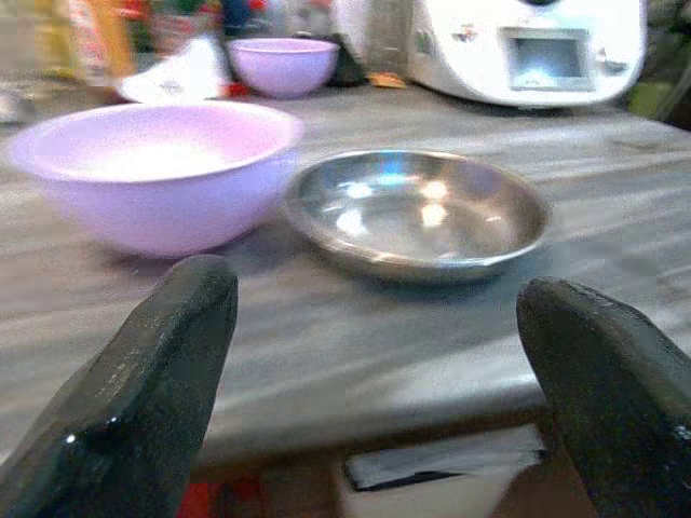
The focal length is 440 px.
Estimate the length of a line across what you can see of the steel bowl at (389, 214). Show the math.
Physical size ≈ 15.1 cm
Edges: (283, 206), (545, 226)
Size in pixels = √((545 − 283)² + (226 − 206)²) = 263 px
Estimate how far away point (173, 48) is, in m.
0.59
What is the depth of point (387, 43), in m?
0.77
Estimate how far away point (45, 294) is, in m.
0.23
